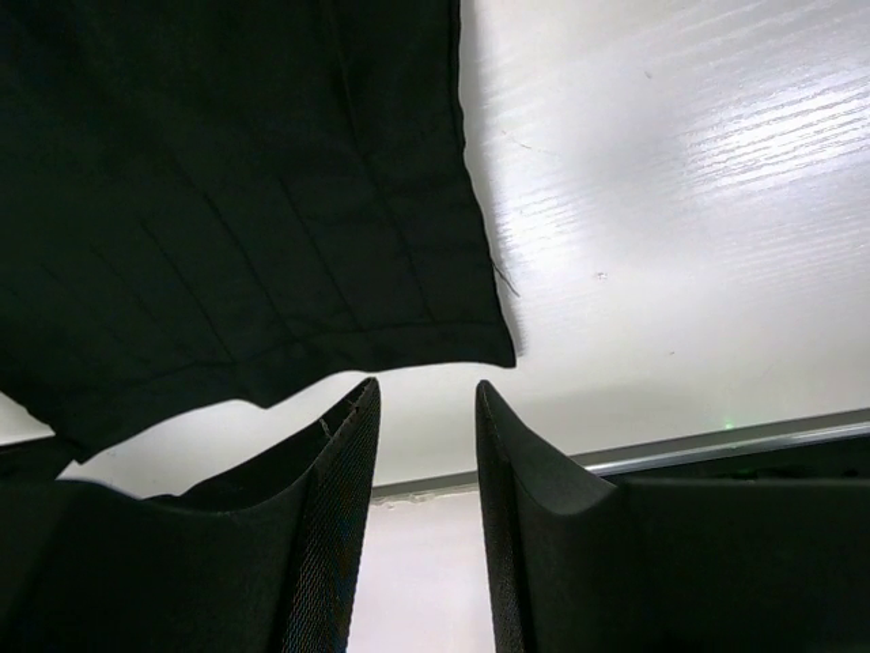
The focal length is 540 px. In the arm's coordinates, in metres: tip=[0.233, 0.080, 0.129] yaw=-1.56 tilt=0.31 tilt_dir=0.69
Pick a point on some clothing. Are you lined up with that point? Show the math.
Clothing: at (245, 204)
Where the gripper would land: (488, 215)
Gap right in the image ≈ -0.115 m
Gap up in the image ≈ -0.001 m
Image right, in the arm's axes = (cos(yaw), sin(yaw)) = (cos(-1.56), sin(-1.56)) = (0.011, -1.000)
Image up, in the arm's axes = (-sin(yaw), cos(yaw)) = (1.000, 0.011)
Move = gap right × image right + gap up × image up = -0.115 × (0.011, -1.000) + (-0.001) × (1.000, 0.011) = (-0.002, 0.115) m
New position = tip + move = (0.233, 0.080) + (-0.002, 0.115) = (0.231, 0.195) m
Distance to move = √((-0.002)² + 0.115²) = 0.115 m
Lined up (within 0.02 m)? 0.115 ≥ 0.02, so no
